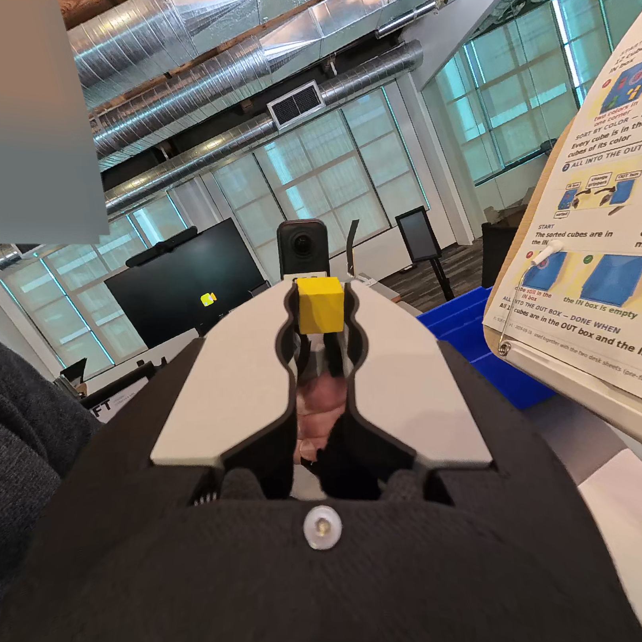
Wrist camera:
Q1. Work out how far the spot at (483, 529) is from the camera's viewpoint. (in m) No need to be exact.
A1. 0.05

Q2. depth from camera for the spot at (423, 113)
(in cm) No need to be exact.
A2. 448

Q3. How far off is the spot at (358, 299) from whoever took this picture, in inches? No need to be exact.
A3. 4

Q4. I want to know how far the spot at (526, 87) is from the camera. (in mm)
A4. 4563

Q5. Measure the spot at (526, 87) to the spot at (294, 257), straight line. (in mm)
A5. 6325

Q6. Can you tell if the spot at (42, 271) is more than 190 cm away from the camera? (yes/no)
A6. Yes.

